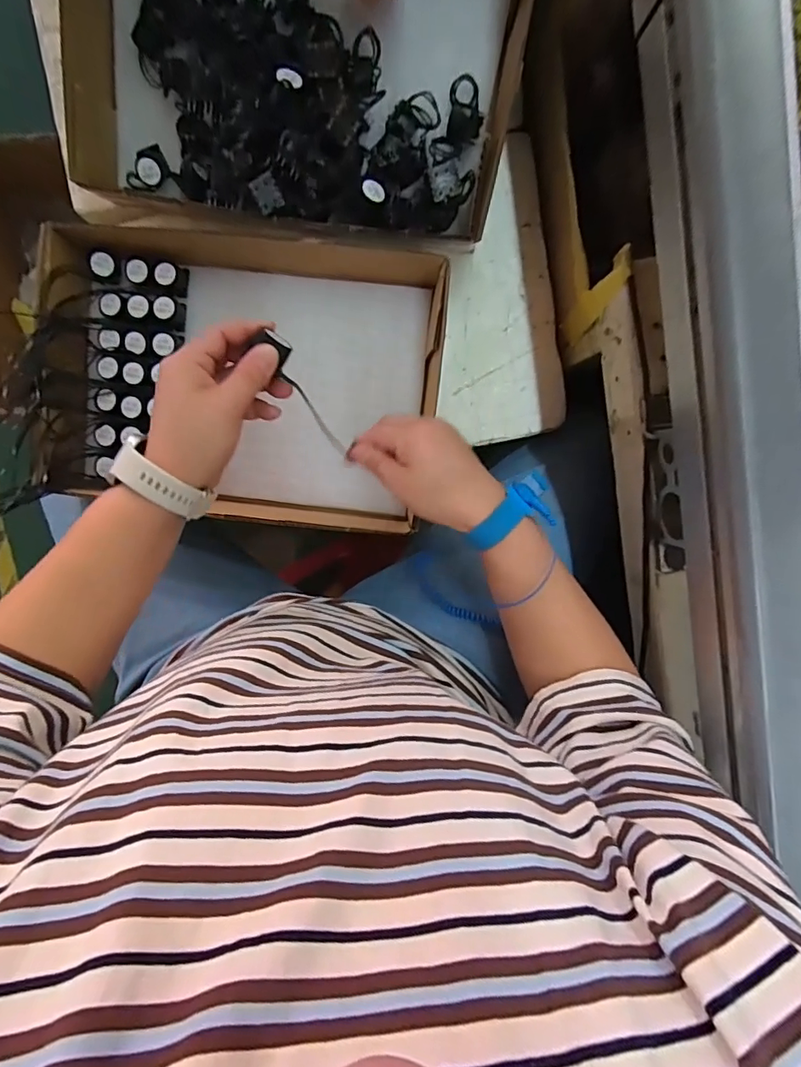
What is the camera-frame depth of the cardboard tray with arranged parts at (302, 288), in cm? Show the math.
Edges: (41, 300), (447, 300)
True size parallel to the image plane ~ 39.3 cm
Size in pixels = 447 - 41 = 406 px
Focal length ~ 510 px
Depth = focal length * true size / size in pixels = 510 * 39.3 / 406 = 49.4 cm
